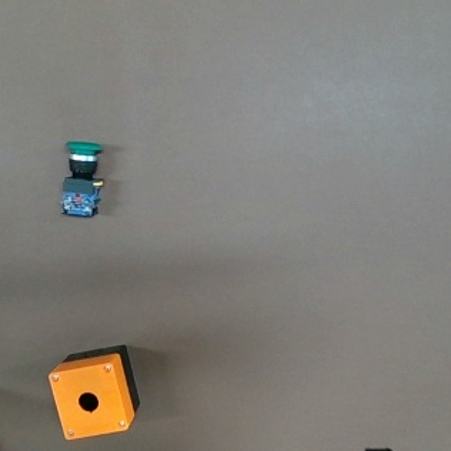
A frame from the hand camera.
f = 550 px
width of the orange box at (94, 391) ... 86 mm
